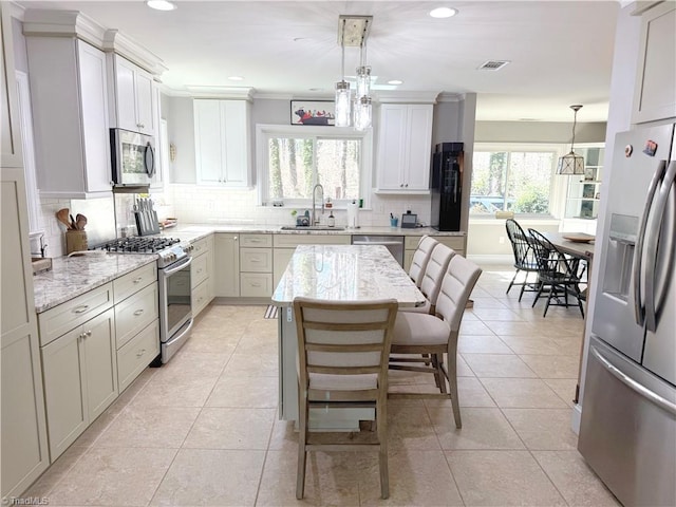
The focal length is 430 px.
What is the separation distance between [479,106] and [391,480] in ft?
17.1

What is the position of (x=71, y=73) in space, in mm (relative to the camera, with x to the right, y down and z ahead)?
(-1749, -1181, 2807)

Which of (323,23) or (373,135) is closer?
(323,23)

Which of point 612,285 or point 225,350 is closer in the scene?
point 612,285

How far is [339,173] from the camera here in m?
5.59

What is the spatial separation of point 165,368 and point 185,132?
3.11 meters

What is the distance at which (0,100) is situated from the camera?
1.78 metres

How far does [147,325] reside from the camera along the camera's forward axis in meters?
3.17

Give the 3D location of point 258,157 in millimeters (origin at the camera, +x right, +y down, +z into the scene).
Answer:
(-1001, -1200, 5371)

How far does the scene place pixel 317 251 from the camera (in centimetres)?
356

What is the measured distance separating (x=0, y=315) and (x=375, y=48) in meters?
2.94

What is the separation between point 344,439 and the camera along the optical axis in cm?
244

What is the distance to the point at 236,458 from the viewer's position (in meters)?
2.31

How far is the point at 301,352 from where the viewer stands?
6.19 ft

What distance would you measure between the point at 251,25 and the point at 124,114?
4.09ft

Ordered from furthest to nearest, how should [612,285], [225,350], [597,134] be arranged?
[597,134], [225,350], [612,285]

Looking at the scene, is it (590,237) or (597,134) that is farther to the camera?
(597,134)

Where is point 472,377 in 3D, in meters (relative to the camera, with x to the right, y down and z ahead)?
(1.04, 0.96, 3.30)

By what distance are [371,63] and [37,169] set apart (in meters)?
2.71

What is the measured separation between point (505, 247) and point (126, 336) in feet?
22.4

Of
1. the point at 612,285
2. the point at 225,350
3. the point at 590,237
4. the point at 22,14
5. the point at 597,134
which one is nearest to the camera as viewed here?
the point at 612,285

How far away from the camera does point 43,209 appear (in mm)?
2971

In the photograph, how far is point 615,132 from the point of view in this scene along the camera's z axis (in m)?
2.29
